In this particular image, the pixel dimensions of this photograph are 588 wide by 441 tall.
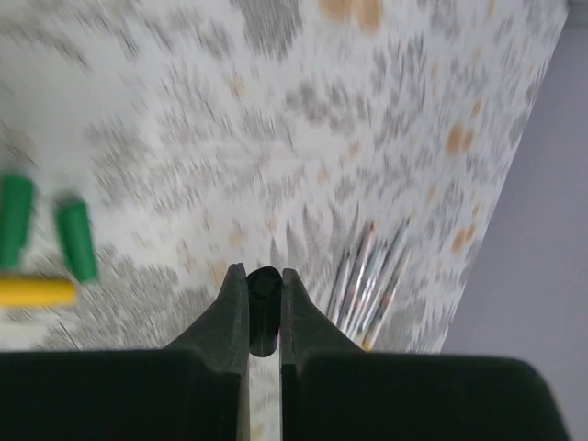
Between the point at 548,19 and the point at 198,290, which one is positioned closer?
the point at 198,290

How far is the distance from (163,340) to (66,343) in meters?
0.061

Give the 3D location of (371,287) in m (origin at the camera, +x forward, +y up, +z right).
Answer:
(0.417, -0.070, 0.081)

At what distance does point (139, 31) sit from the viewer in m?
0.180

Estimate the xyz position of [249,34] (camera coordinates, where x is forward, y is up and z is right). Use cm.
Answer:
(22.3, 10.5, -2.6)

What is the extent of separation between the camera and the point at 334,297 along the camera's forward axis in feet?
1.269

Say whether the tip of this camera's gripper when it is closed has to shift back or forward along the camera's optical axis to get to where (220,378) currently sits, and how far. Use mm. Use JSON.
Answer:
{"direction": "back", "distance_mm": 106}

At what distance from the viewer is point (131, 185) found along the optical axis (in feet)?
0.660

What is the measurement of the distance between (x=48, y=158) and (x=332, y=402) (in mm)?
181

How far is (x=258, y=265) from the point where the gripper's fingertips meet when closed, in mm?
145

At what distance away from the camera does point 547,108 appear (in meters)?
0.664

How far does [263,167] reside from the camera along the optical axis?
26.4 cm

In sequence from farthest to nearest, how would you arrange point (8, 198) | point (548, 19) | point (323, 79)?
1. point (548, 19)
2. point (323, 79)
3. point (8, 198)

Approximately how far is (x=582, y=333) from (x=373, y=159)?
0.514 metres

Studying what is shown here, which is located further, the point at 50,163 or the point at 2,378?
the point at 50,163

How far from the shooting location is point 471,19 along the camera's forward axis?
402mm

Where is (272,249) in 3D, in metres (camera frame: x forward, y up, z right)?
(0.298, -0.022, -0.017)

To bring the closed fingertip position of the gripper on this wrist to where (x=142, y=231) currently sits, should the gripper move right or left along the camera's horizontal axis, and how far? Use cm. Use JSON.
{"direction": "left", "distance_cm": 7.4}

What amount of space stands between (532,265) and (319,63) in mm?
577

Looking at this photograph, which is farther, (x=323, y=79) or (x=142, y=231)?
(x=323, y=79)

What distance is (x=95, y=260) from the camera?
0.190 metres

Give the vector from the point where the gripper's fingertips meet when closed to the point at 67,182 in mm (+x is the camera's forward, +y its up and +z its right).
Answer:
(29, 38, -96)

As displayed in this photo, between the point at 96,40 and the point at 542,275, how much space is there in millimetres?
713

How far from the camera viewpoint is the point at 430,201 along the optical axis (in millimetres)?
474

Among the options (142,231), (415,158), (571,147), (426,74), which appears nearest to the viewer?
(142,231)

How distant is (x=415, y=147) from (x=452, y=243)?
0.750 feet

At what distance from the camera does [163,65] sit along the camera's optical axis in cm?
19.3
